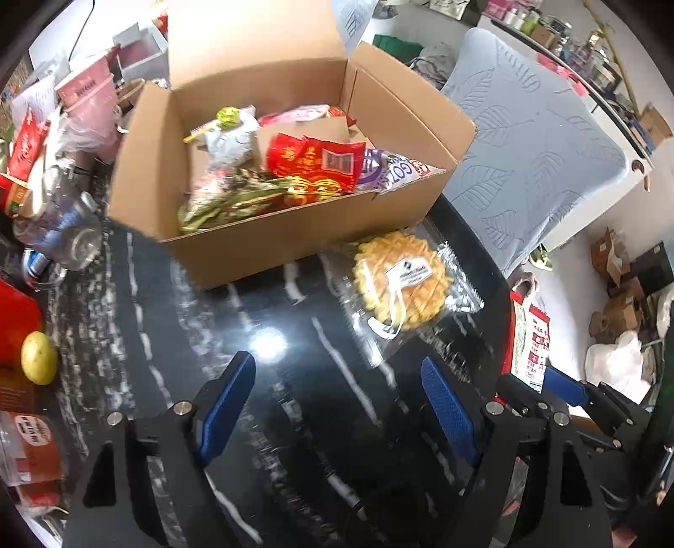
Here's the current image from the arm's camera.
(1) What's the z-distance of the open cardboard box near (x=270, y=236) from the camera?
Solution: Looking through the camera, the open cardboard box near (x=270, y=236) is about 169 mm away.
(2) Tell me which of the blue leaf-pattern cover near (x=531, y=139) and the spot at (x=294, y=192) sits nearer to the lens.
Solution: In the comparison between the blue leaf-pattern cover near (x=531, y=139) and the spot at (x=294, y=192), the closer to the camera is the spot at (x=294, y=192).
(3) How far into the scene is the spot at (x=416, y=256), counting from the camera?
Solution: In camera coordinates, the spot at (x=416, y=256) has a depth of 210 mm.
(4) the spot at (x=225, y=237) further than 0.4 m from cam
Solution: no
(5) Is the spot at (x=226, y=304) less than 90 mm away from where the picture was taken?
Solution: no
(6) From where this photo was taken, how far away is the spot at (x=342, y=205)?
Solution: The camera sees the spot at (x=342, y=205) at a depth of 164 mm.
